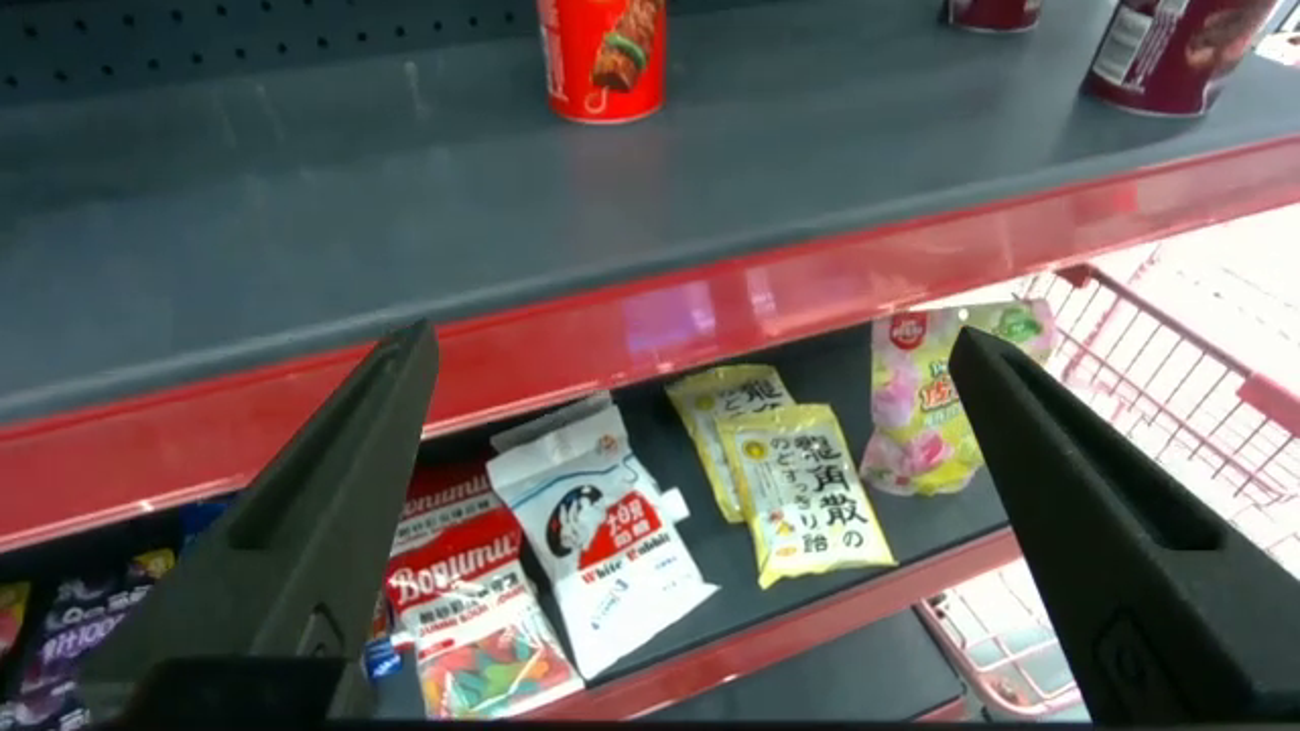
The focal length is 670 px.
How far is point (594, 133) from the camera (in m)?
0.356
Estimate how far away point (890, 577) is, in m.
0.628
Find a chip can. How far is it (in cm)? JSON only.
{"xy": [602, 33], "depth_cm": 33.4}
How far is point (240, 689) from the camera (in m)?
0.061
